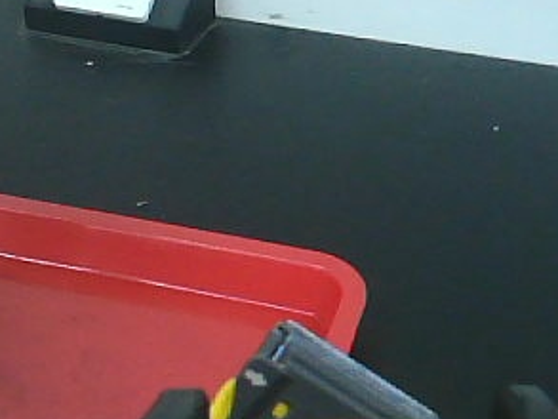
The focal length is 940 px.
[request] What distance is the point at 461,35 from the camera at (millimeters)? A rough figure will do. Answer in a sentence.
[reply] That's 836 millimetres.
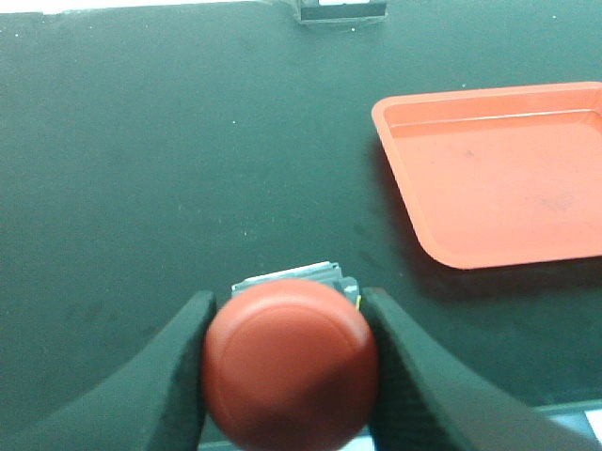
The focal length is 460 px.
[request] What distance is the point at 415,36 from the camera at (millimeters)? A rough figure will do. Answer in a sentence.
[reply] That's 755 millimetres.
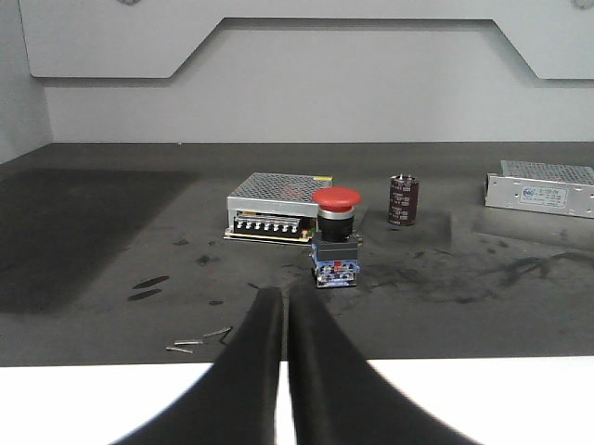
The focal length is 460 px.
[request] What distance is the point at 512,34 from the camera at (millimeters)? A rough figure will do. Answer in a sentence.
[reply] That's 881 millimetres.
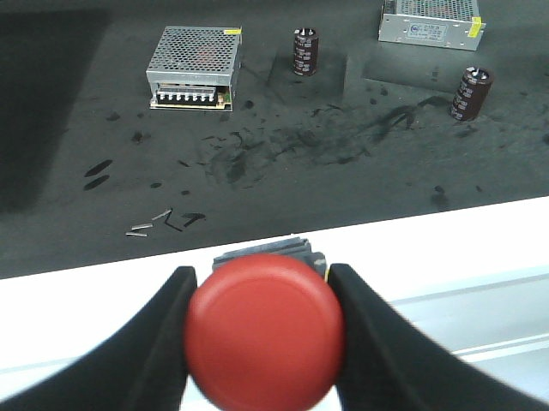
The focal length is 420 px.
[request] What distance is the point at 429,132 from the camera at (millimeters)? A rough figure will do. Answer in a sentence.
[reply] That's 463 millimetres.
